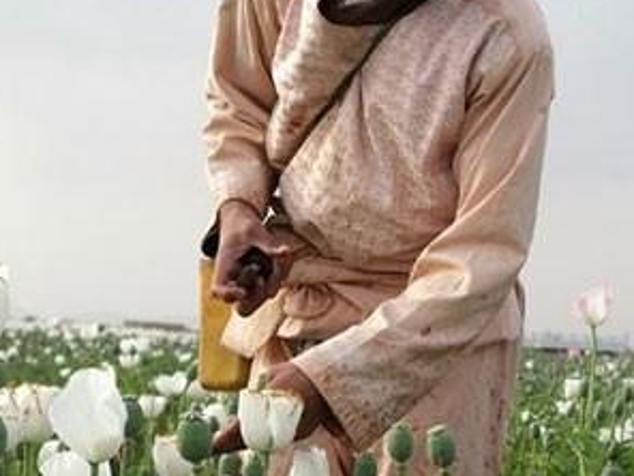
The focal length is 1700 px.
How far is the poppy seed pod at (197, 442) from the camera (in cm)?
223.4
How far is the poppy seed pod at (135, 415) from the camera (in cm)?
227.0
